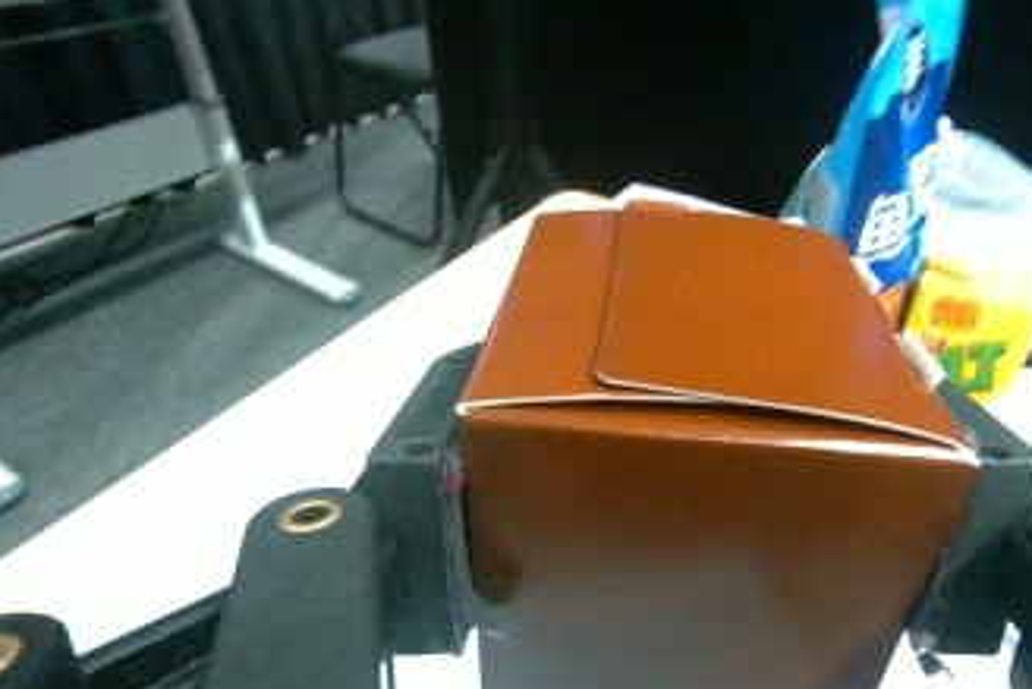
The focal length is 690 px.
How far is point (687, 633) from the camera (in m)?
0.085
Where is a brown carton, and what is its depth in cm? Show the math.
Position in the image: (715, 467)
Opposite edges: (464, 475), (973, 475)
Size in the image = 973 - 464 = 509 px
Physical size ≈ 5.5 cm
Depth = focal length × physical size / size in the image = 690 × 5.5 / 509 = 7.5 cm
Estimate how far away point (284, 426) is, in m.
0.449
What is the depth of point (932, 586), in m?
0.080
